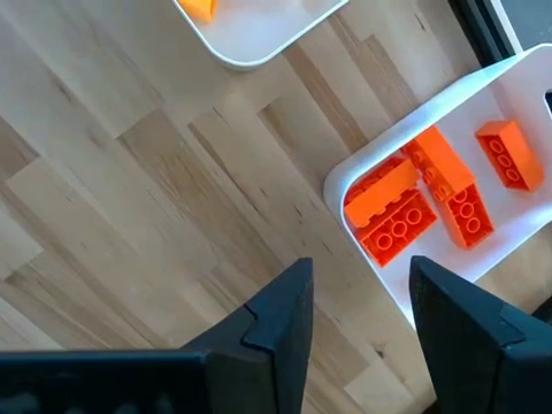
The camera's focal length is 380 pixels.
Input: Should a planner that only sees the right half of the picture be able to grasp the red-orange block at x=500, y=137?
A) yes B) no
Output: A
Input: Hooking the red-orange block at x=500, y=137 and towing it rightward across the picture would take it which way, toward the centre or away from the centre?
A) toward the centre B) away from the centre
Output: B
